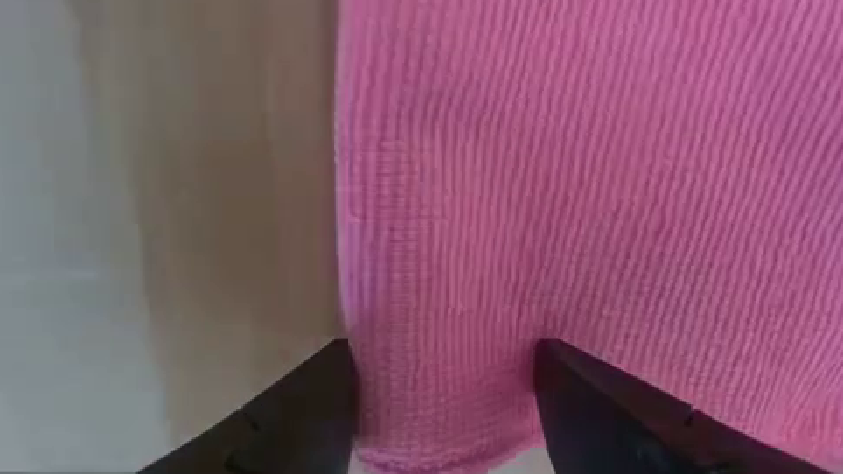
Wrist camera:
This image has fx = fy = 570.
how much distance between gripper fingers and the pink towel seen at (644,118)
5.6 centimeters away.

